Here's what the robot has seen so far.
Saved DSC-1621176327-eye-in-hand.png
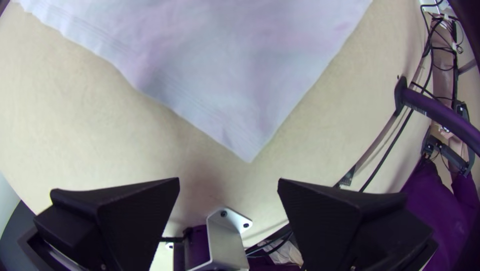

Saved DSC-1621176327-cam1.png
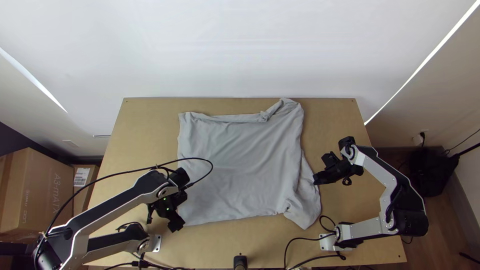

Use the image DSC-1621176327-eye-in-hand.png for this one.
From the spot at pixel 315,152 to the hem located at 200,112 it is 123 mm.
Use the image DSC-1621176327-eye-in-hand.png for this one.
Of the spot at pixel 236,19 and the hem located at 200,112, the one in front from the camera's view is the spot at pixel 236,19.
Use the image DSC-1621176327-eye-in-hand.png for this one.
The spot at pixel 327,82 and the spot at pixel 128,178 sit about 204 mm from each other.
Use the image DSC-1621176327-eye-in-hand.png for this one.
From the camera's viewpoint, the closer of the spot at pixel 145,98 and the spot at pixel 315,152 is the spot at pixel 145,98.
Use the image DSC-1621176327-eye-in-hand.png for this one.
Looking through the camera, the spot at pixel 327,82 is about 132 mm away.
